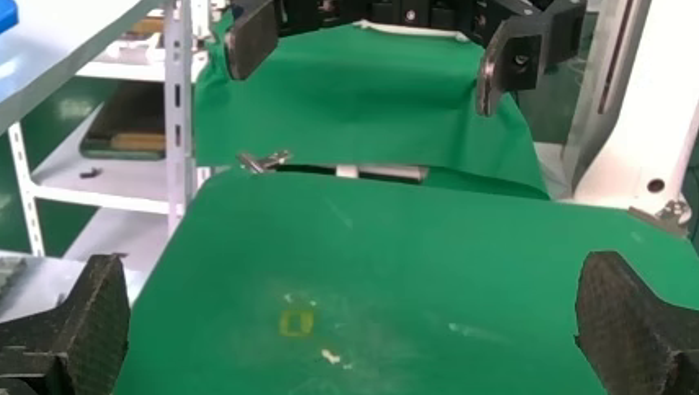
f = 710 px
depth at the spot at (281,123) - 141.4 centimeters
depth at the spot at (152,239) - 178.9 centimeters
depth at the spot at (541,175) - 134.5 centimeters
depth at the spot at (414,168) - 148.5 centimeters
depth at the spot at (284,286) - 73.0 centimeters
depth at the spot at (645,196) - 198.5 centimeters
